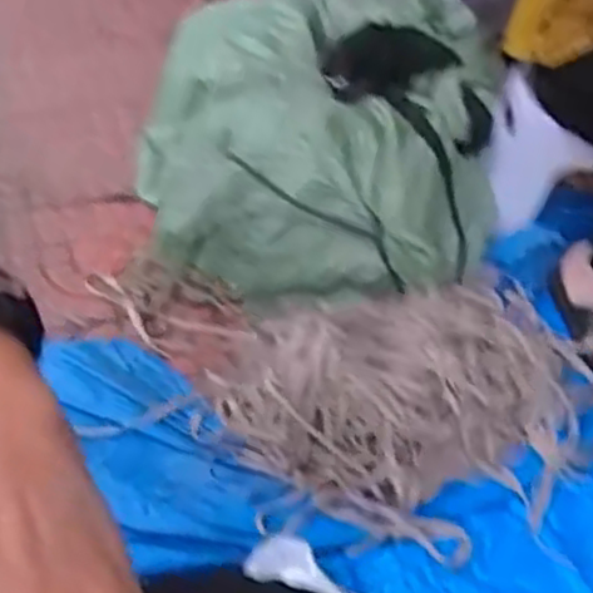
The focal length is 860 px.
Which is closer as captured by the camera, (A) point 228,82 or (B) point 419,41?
(A) point 228,82

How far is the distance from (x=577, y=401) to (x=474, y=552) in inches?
9.56

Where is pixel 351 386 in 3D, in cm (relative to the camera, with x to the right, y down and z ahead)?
(6.0, 9.8, 93.1)

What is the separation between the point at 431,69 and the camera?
1325 mm

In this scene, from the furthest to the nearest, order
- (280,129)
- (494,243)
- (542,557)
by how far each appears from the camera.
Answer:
(494,243)
(280,129)
(542,557)

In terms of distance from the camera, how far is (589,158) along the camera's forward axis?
1160mm

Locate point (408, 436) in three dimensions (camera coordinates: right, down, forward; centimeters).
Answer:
(12.5, 15.7, 95.2)

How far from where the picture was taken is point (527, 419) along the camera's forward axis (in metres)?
1.001

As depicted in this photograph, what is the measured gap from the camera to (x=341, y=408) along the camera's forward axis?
0.938 metres

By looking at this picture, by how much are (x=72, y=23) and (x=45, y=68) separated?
18.5 cm

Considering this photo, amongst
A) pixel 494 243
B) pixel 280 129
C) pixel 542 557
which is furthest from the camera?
pixel 494 243

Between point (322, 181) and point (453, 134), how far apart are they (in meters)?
0.281

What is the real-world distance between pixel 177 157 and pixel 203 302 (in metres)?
0.200

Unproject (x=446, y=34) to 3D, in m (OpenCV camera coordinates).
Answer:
(0.235, -0.408, 1.343)

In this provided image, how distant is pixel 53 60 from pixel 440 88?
2.667 feet

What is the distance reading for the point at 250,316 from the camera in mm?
1191

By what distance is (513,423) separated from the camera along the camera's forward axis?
100.0 cm

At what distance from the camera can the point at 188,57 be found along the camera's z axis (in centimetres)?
126.8

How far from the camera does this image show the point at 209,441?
3.304 feet

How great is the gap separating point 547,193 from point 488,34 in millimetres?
336

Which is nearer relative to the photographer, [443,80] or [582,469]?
[582,469]

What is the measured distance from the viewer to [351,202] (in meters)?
1.093
